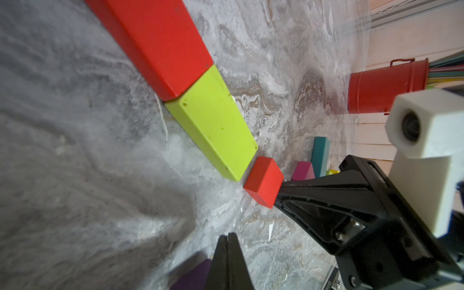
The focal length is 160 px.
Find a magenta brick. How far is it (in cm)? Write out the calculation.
Position in the image: (302, 170)
Opposite edges: (294, 171), (313, 170)
Size in the image = √((313 - 294)² + (171 - 170)²) = 19 px
True size ≈ 2.3 cm
Depth = focal length × true size / size in the image = 160 × 2.3 / 19 = 19.4 cm
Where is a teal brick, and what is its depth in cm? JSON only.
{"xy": [320, 157], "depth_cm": 22.8}
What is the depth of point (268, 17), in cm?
13.3
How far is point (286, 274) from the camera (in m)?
0.21
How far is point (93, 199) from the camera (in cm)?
6.4
